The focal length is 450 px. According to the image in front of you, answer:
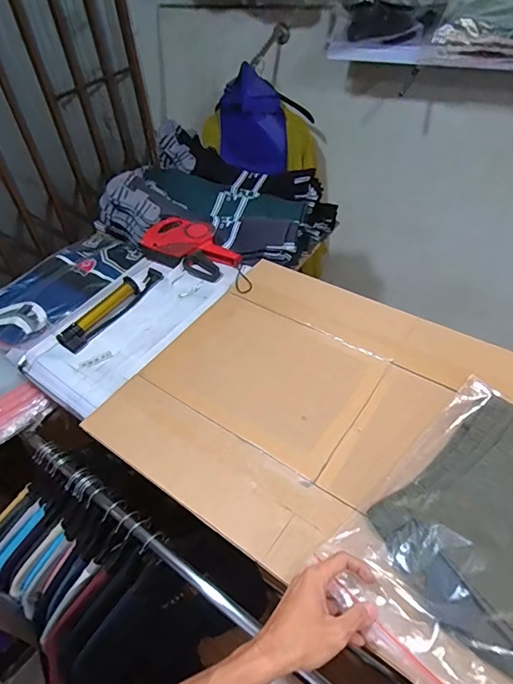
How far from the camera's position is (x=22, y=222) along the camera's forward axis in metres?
2.03

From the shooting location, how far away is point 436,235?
5.836 ft

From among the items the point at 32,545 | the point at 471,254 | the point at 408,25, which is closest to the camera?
the point at 32,545

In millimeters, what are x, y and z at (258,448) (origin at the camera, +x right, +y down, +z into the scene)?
(3, 157, 660)

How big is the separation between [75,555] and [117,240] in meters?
0.75

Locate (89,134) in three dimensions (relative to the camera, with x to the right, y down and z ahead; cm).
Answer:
(-77.4, -96.0, 206.5)

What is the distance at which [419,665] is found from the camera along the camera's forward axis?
0.46 meters

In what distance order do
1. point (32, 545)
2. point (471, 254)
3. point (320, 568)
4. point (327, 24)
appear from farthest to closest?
point (471, 254)
point (327, 24)
point (32, 545)
point (320, 568)

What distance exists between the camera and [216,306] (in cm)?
89.1

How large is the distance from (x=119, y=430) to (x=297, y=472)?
0.898 feet

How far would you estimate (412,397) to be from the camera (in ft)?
2.29

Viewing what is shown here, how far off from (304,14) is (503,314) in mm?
1319

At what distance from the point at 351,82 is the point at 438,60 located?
452 millimetres

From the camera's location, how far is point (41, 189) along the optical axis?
198.9cm

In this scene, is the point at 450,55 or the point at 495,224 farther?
the point at 495,224

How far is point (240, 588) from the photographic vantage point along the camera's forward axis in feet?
2.69

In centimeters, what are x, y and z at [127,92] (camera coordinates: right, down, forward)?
(-60.1, -116.0, 207.3)

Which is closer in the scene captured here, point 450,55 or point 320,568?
point 320,568

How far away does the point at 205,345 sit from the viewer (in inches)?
32.07

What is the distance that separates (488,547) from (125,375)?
59.9 cm

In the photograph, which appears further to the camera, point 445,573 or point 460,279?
point 460,279

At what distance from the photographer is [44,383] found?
79.7 centimetres

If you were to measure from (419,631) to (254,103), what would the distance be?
150.6 centimetres
